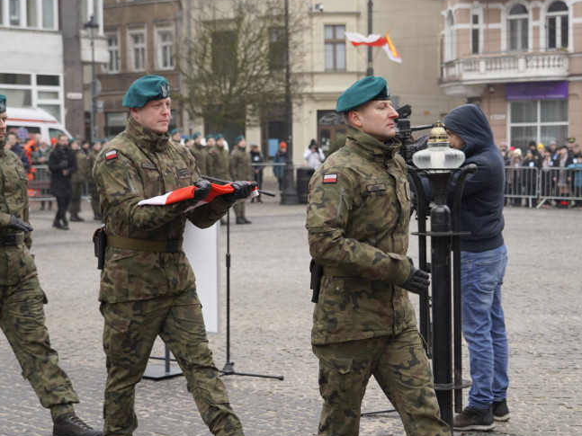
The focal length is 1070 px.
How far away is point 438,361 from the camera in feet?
18.9

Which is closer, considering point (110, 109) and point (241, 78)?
point (241, 78)

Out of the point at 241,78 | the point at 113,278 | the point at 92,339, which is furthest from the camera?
the point at 241,78

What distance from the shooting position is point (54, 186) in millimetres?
22851

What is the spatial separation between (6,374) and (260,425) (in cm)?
269

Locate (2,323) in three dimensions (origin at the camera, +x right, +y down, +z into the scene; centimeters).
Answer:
(-173, 63, 643)

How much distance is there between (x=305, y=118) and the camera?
5131cm

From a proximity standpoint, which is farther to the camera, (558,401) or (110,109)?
(110,109)

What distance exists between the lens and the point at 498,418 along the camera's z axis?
6.66 m

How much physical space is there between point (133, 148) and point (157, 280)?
0.69m

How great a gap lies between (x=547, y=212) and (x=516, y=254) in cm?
1049

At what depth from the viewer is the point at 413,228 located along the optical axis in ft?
58.0

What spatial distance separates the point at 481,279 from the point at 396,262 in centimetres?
208

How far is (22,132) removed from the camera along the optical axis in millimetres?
33152

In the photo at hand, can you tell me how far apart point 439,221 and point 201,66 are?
37690 millimetres

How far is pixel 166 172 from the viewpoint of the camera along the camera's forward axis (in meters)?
5.57

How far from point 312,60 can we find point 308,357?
1714 inches

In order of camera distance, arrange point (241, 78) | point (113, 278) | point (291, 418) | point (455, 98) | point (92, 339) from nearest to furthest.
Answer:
point (113, 278), point (291, 418), point (92, 339), point (241, 78), point (455, 98)

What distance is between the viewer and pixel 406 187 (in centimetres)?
484

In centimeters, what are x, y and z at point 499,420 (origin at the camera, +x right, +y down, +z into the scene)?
(131, 127, 666)

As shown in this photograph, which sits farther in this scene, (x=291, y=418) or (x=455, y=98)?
(x=455, y=98)

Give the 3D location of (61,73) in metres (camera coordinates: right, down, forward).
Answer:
(-9.08, -5.73, 42.78)

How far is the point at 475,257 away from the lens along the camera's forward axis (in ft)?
21.2
